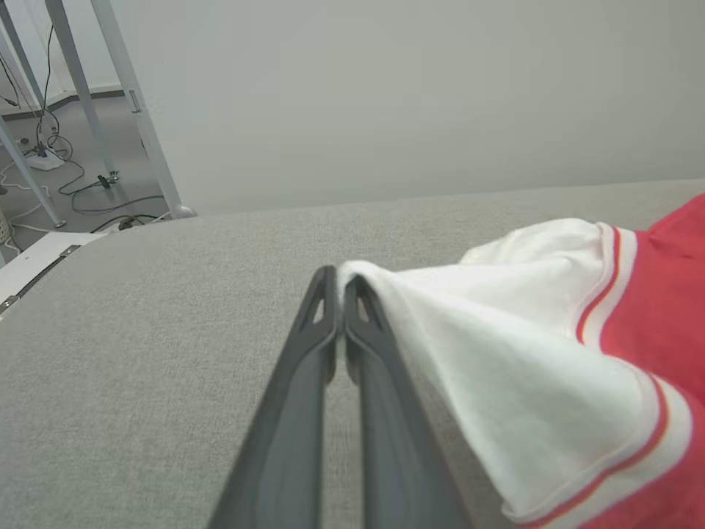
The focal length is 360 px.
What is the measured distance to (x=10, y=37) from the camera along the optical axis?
1683 millimetres

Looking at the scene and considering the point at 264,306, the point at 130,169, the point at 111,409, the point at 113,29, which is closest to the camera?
the point at 111,409

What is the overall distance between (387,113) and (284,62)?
0.176 metres

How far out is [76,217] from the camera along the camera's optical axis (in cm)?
120.3

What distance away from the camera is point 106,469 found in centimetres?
19.2

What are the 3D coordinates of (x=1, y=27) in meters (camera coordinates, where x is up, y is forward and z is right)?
(1.326, 1.723, -1.959)

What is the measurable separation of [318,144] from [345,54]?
0.144 meters

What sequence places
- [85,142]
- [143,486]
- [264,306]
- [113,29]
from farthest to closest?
[85,142]
[113,29]
[264,306]
[143,486]

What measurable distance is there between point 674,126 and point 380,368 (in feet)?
2.524

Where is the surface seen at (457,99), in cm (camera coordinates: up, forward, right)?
(25.6, 55.5, 16.2)

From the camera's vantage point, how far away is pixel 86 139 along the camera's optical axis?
6.109 feet

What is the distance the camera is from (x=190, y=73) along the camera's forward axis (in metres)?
0.521

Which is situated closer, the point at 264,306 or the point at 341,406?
the point at 341,406

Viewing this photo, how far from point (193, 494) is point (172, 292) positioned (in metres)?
0.170

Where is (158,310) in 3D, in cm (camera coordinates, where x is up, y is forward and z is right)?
(-3.8, 28.5, -15.9)

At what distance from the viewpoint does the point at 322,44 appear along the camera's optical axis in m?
0.501

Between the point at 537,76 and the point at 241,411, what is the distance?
596 millimetres

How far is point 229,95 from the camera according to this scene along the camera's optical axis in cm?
54.5

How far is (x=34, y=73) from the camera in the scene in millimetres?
1962

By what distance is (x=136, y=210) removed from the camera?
1.207 m

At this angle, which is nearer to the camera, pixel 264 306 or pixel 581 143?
pixel 264 306

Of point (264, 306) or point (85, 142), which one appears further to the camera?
point (85, 142)

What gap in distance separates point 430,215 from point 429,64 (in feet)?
0.932
